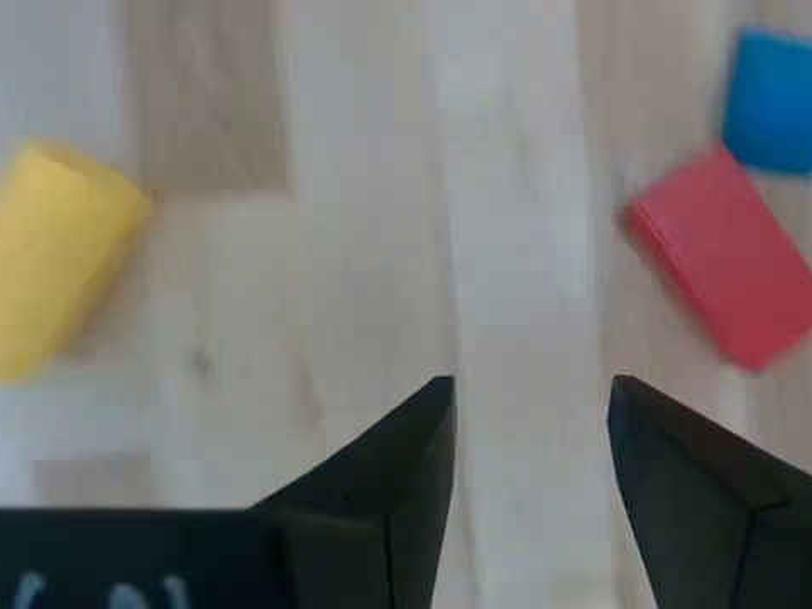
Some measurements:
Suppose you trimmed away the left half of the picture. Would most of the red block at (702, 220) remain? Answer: Yes
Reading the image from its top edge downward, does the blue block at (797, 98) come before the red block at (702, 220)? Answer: Yes
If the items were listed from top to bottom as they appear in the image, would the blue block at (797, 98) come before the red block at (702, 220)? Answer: Yes
